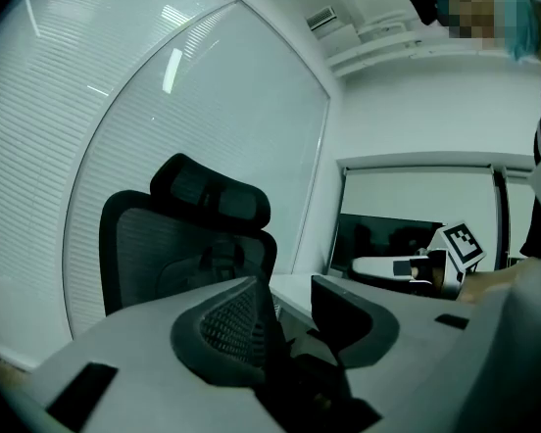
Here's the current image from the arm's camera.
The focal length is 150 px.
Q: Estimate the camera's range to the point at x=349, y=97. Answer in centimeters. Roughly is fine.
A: 132
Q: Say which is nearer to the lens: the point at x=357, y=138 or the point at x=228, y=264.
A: point at x=228, y=264
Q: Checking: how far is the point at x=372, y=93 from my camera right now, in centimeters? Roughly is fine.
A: 111
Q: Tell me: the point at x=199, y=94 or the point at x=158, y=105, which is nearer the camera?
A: point at x=158, y=105
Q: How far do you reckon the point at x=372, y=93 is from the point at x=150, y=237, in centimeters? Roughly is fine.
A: 216
